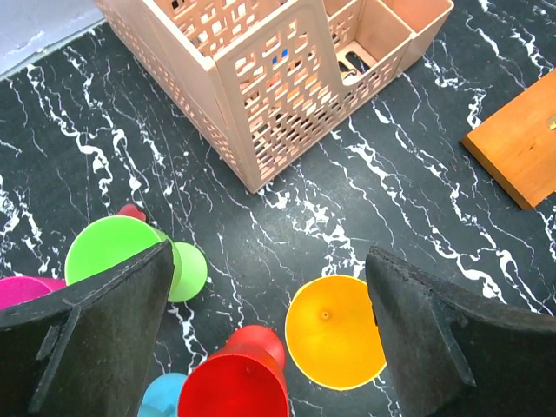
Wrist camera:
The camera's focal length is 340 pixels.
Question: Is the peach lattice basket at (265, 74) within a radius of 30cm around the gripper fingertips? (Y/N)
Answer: Y.

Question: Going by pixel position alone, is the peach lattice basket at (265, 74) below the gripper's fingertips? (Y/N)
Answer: N.

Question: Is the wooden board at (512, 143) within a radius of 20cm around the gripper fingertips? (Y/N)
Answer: N.

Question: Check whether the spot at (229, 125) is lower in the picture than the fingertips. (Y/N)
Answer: N.

